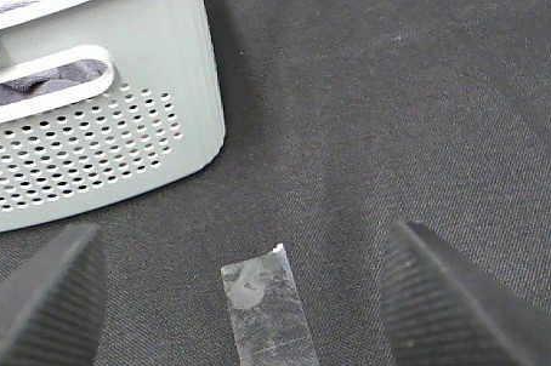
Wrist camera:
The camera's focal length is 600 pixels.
Tell me how much farther the gripper must advance to line up with the grey basket located at column 98, row 86. (in cm) Roughly is fine.

22 cm.

For alignment with the grey basket located at column 98, row 86, what lateral step should the arm take? (in cm) Roughly is fine.

8 cm left, roughly.

